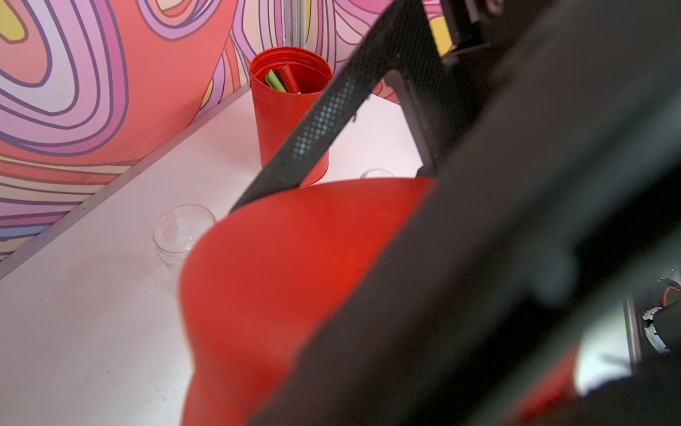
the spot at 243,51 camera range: 614 mm
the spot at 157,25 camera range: 453 mm
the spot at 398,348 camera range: 35 mm
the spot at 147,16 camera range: 438 mm
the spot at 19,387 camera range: 323 mm
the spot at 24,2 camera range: 334 mm
